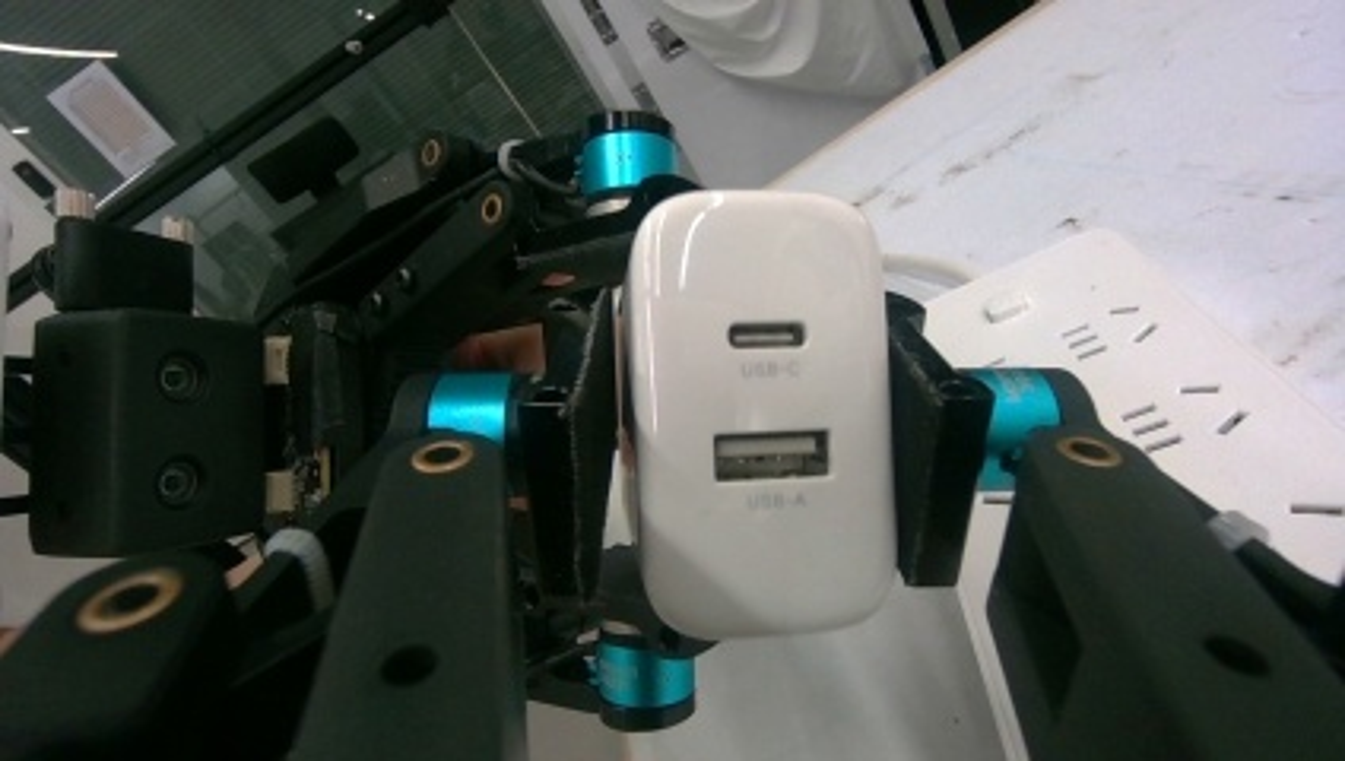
<question>Against the UGREEN charger near (x=753, y=325) as a reference, what is the depth of the power strip near (x=1080, y=309) relative to the camera? Answer farther or closer.</question>
<answer>farther</answer>
<question>I'm trying to figure out the layout here. Is the UGREEN charger near (x=753, y=325) on the left or the right of the power strip near (x=1080, y=309) in the photo?</question>
<answer>left</answer>
<question>Would the UGREEN charger near (x=753, y=325) be too wide for fingers opened to 5.8 cm? Return a boolean.</question>
<answer>false</answer>
